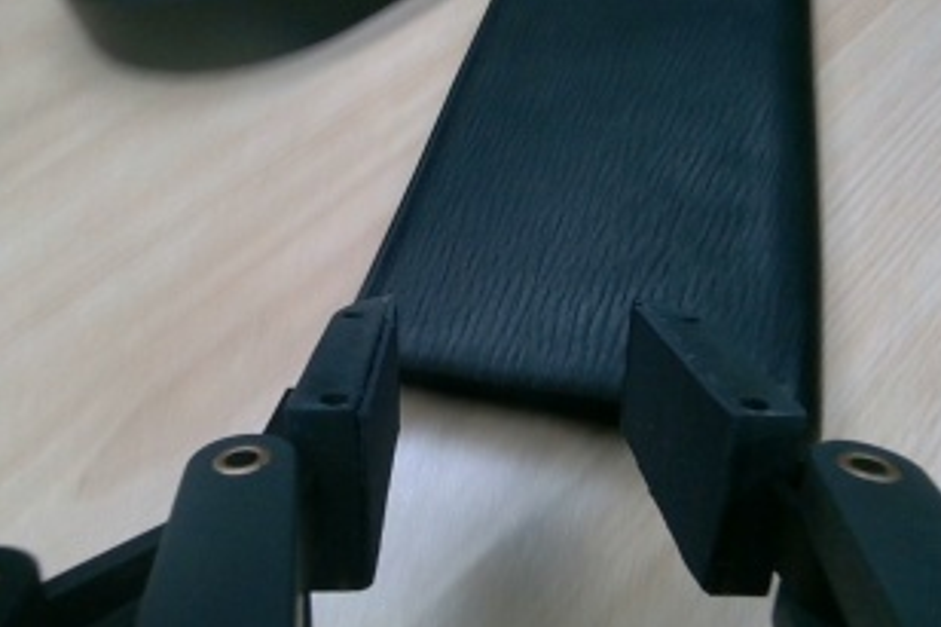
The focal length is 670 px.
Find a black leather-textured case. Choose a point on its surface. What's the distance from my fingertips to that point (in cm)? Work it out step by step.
Where the fingertips would meet: at (506, 359), depth: about 11.4 cm
Black leather-textured case: at (612, 185), depth: about 15.6 cm
Forward = object depth - fingertip depth = 15.6 - 11.4 = 4.2 cm
Right of the fingertips: about 2.9 cm
Down from the fingertips: about -3.8 cm
Distance = sqrt(forward^2 + right^2 + down^2) = sqrt(4.2^2 + 2.9^2 + (-3.8)^2) = 6.4 cm
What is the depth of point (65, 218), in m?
0.206
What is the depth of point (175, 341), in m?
0.171
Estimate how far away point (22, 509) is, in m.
0.149
